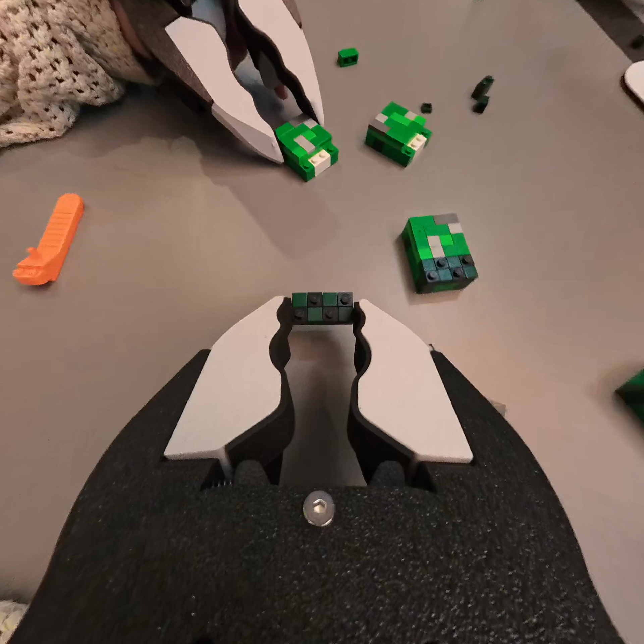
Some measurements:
- Tell me the distance between the camera and the point at <536, 188>.
- 206 mm or so.
- Could you estimate how far the point at <481, 424> is from the camera?
- Somewhere near 69 mm.
- How far into the scene is the point at <564, 384>, counting from the camera?
- The point at <564, 384> sits about 159 mm away.
- Give the depth of the point at <488, 414> relative to the camera.
- It's roughly 72 mm from the lens.
